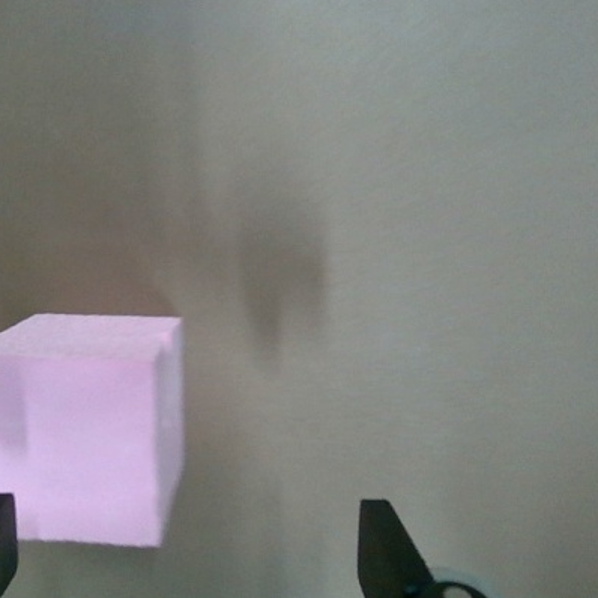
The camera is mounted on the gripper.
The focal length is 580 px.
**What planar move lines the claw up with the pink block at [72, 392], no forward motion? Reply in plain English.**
3.3 cm to the left and 3.8 cm up should do it.

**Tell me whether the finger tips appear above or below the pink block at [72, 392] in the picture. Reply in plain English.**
In the picture, the finger tips are below the pink block at [72, 392].

